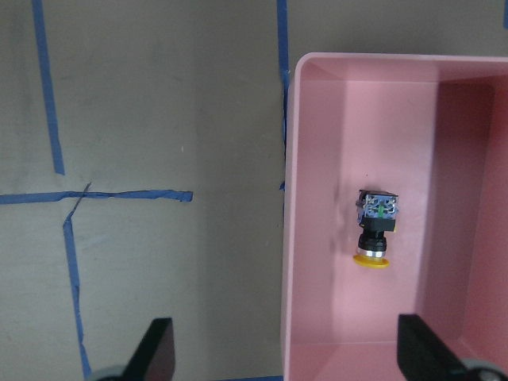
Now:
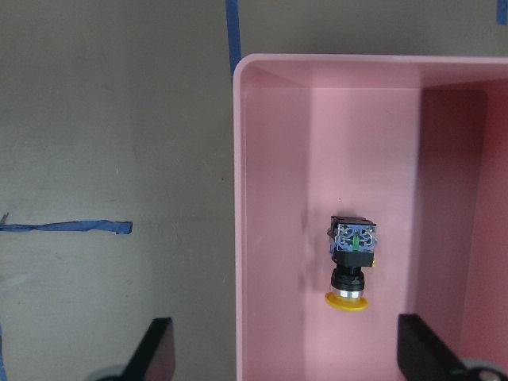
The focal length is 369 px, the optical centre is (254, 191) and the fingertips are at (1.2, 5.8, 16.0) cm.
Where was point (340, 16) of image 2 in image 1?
[372, 19]
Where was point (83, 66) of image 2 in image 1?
[158, 60]
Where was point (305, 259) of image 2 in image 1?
[336, 226]
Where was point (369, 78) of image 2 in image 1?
[397, 73]
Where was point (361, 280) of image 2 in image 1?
[384, 243]
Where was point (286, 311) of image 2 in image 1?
[319, 270]
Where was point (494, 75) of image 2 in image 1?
[500, 72]
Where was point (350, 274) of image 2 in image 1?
[375, 237]
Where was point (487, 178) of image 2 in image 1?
[492, 160]
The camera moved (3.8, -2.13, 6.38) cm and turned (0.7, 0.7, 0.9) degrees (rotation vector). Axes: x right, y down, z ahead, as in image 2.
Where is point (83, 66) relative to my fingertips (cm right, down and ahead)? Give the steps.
Same point in image 1: (158, 60)
Lens distortion: small
Without the rotation = (158, 60) rotated by (-0.7, -0.7, -0.9) degrees = (152, 66)
Disparity in x = 152 - 83 = 69 px
Pixels from centre = 152 - 254 = -102 px
Depth = (focal length * move right - pixels from centre * move ahead) / disparity = (369 * 3.8 - (-102) * 6.38) / 69 = (1402.2 - (-650.76)) / 69 = 2052.96 / 69 = 29.8 cm
Right of the camera = (x - centre x) * depth / focal length = (83 - 254) * 29.8 / 369 = -13.8 cm
Down from the camera = (y - centre y) * depth / focal length = (66 - 191) * 29.8 / 369 = -10.1 cm
Offset = (right, down, depth) - fingertips = (-13.8, -10.1, 29.8) - (1.2, 5.8, 16.0) = (-15.0, -15.9, 13.8) cm
Between the fingers? no
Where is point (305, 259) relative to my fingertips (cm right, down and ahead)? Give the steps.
Same point in image 1: (336, 226)
Lens distortion: small
Without the rotation = (336, 226) rotated by (-0.7, -0.7, -0.9) degrees = (332, 229)
Disparity in y = 229 - 259 = -30 px
Pixels from centre = 229 - 191 = 38 px
Depth = (focal length * move down - pixels from centre * move ahead) / disparity = (369 * (-2.13) - 38 * 6.38) / (-30) = (-785.97 - 242.44) / (-30) = -1028.41 / (-30) = 34.3 cm
Right of the camera = (x - centre x) * depth / focal length = (305 - 254) * 34.3 / 369 = 4.7 cm
Down from the camera = (y - centre y) * depth / focal length = (259 - 191) * 34.3 / 369 = 6.3 cm
Offset = (right, down, depth) - fingertips = (4.7, 6.3, 34.3) - (1.2, 5.8, 16.0) = (3.5, 0.5, 18.3) cm
Between the fingers? no
